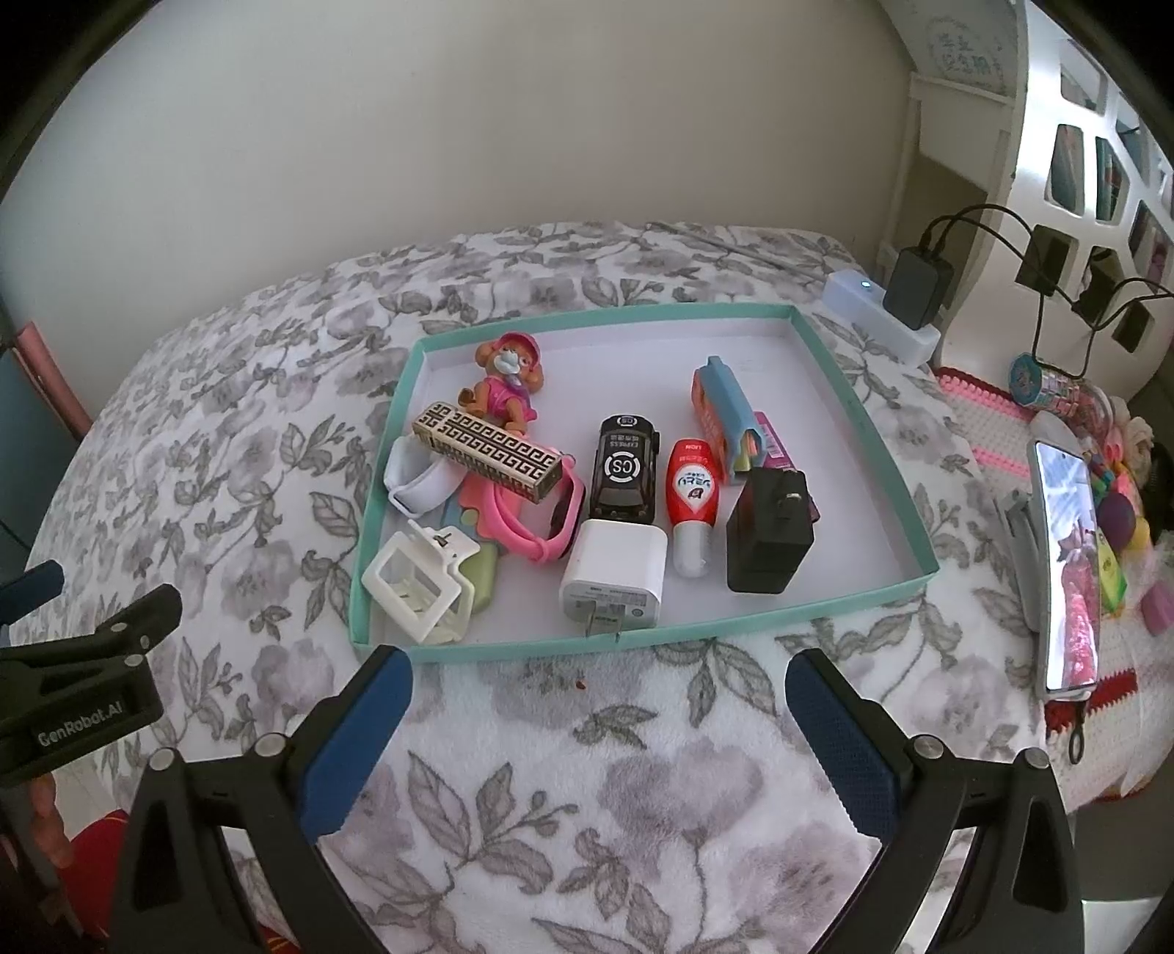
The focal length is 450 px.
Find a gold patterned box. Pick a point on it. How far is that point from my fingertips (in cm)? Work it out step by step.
Where the fingertips would meet: at (599, 642), depth ≈ 12.9 cm
Gold patterned box: at (489, 452), depth ≈ 20.0 cm
Ahead = object depth − fingertip depth = 20.0 − 12.9 = 7.1 cm
Right of the fingertips ≈ -4.9 cm
Down from the fingertips ≈ -6.6 cm
Distance = √(ahead² + right² + down²) = √(7.1² + (-4.9)² + (-6.6)²) = 10.9 cm
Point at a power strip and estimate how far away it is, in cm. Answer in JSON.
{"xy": [881, 312], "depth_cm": 30.3}
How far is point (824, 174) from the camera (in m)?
0.399
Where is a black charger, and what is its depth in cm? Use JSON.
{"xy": [771, 533], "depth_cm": 17.4}
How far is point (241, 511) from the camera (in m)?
0.270
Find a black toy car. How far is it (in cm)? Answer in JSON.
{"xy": [624, 470], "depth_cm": 22.0}
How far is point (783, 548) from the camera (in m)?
0.176
